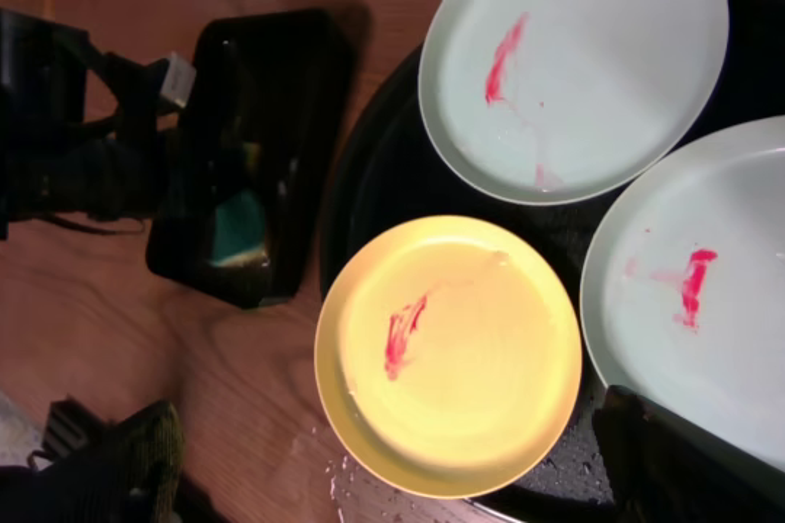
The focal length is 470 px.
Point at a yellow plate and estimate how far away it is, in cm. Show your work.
Position in the image: (449, 340)
Edge pixels: (316, 357), (580, 357)
Apparent size = 580 - 316 = 264 px
Real size ≈ 18.4 cm
Distance = focal length · real size / apparent size = 470 · 18.4 / 264 = 32.8 cm
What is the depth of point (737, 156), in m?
0.252
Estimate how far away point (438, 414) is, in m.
0.325
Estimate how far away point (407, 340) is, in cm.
34.5
